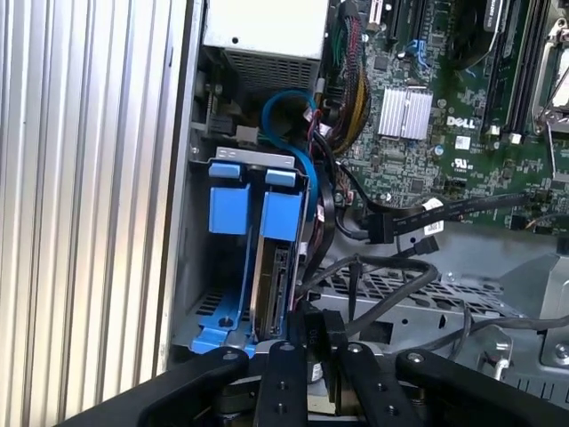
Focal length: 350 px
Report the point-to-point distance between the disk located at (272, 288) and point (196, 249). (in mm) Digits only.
69
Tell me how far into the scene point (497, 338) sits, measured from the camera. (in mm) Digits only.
210
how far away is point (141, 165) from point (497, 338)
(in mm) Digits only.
332
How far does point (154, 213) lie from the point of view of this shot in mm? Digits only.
358
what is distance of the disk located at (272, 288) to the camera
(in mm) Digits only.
210
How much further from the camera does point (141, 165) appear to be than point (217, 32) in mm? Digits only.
173
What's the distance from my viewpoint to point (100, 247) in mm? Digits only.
362
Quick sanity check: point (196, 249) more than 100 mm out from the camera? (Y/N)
Y
